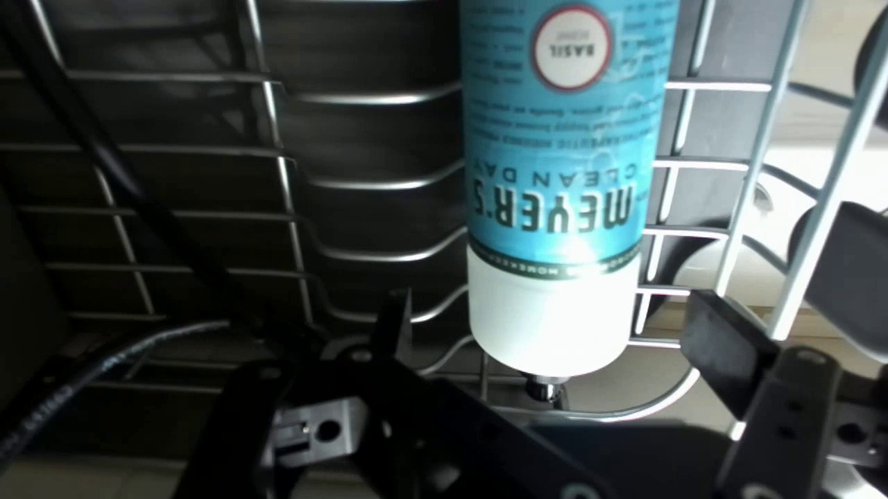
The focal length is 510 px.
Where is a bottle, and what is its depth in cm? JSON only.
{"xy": [565, 59], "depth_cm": 12.8}
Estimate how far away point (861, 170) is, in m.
0.244
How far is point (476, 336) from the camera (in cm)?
19.5
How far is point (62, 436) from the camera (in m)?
0.228
